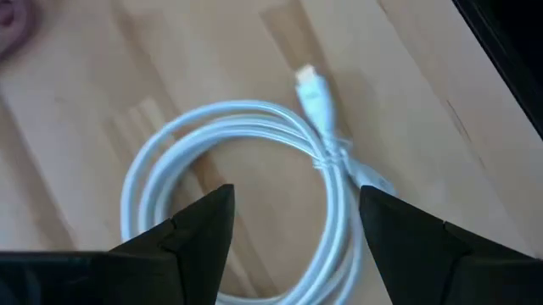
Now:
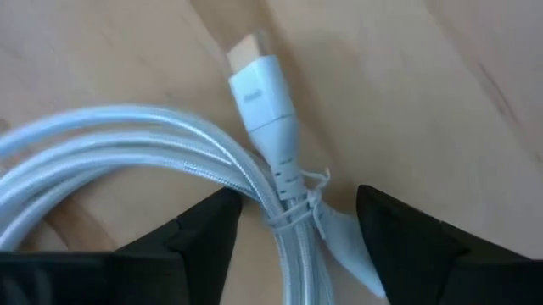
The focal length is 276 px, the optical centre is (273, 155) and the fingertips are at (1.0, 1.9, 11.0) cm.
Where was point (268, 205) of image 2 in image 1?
[319, 153]
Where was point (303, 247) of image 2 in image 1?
[338, 178]
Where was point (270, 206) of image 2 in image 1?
[320, 154]
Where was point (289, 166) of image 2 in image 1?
[331, 133]
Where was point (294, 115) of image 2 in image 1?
[335, 107]
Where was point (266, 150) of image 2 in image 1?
[319, 124]
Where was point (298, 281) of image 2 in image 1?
[335, 196]
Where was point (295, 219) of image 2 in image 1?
[334, 161]
